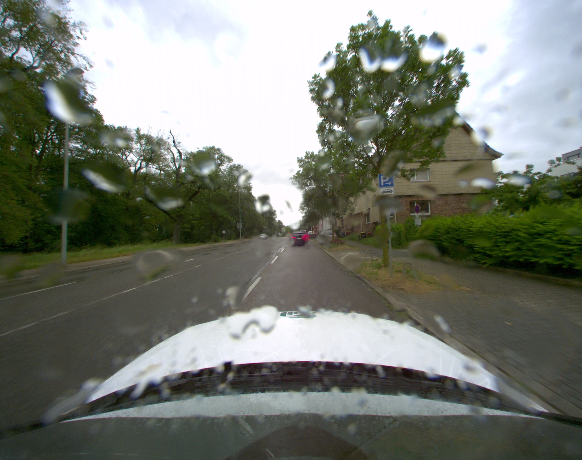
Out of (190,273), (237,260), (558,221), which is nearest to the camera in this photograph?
(558,221)

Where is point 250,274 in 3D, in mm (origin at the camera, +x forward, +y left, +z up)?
(7823, 1584, -1611)

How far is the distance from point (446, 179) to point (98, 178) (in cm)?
4404

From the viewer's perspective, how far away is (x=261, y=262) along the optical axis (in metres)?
10.6

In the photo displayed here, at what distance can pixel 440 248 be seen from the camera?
31.3 feet

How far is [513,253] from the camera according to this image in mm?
6076

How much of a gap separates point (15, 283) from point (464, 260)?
652 inches

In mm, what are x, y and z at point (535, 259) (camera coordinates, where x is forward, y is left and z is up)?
(5456, -6018, -757)

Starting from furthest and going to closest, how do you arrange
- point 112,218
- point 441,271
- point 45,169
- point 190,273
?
point 112,218
point 45,169
point 190,273
point 441,271

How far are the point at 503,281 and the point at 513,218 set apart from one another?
7.41ft

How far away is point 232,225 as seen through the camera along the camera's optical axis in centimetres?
4689

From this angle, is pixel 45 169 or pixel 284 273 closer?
pixel 284 273

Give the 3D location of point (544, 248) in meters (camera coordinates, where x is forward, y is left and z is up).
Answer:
(5.31, -6.09, -0.48)

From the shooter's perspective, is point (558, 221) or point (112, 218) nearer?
point (558, 221)

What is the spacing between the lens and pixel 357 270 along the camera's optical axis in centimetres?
782

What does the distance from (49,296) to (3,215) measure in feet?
32.2

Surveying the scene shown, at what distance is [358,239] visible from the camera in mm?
23624

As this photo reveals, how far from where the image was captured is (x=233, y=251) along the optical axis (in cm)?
1716

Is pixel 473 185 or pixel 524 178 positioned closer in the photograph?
pixel 524 178

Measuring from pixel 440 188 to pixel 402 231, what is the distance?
21.2ft

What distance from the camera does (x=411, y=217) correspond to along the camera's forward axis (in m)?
16.6

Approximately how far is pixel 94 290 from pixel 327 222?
174ft

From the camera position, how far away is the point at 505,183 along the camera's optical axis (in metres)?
17.5
